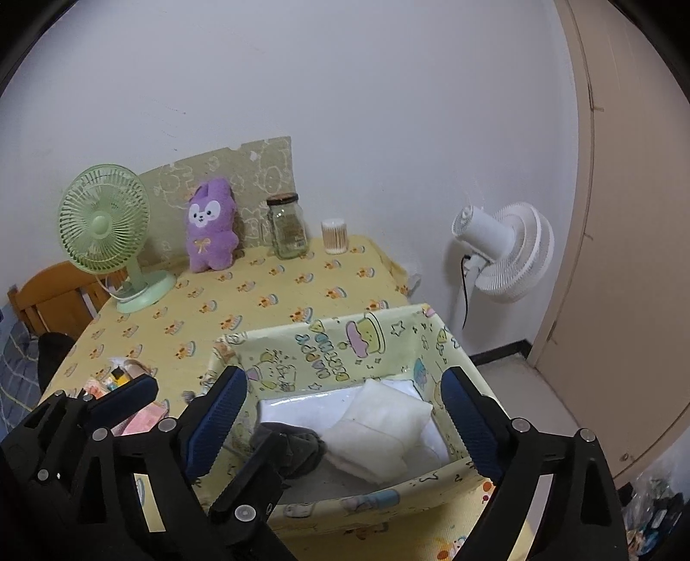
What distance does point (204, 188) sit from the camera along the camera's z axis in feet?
1.819

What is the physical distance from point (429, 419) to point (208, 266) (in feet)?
1.892

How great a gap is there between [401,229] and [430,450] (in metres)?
0.635

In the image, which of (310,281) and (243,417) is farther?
(310,281)

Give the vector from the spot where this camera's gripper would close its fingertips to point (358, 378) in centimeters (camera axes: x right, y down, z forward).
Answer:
(1.4, 4.5, 12.9)

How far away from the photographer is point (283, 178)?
61.1 centimetres

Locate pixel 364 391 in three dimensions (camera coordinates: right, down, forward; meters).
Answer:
(0.020, 0.090, 0.241)

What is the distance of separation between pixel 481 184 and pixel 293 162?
0.559m

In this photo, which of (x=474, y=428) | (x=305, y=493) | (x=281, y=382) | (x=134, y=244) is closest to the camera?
(x=474, y=428)

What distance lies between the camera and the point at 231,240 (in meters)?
0.575

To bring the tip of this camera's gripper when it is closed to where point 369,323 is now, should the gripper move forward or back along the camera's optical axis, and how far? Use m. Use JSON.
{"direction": "forward", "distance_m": 0.103}

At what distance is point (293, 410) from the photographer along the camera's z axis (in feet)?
0.813

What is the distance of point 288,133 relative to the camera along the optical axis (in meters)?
0.554

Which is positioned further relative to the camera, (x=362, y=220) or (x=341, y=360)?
(x=362, y=220)

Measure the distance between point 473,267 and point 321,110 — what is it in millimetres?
563

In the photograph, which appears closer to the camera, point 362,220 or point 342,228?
point 342,228

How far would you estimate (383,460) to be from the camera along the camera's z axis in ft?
0.597

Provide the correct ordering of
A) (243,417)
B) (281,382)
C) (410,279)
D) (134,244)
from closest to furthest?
(243,417) < (281,382) < (134,244) < (410,279)

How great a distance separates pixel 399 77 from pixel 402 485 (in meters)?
0.781

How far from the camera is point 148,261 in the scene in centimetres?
64.2

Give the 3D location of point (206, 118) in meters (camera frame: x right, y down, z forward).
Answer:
(-0.339, -0.445, 0.486)

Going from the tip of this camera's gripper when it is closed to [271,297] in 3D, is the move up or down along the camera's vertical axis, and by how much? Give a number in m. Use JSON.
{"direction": "up", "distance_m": 0.035}

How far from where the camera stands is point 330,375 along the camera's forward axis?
9.85 inches

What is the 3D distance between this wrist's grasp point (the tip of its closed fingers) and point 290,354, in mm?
113

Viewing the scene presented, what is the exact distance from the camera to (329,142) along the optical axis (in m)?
0.581

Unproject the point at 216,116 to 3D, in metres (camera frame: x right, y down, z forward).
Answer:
(-0.313, -0.447, 0.490)

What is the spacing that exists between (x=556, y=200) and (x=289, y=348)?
3.636ft
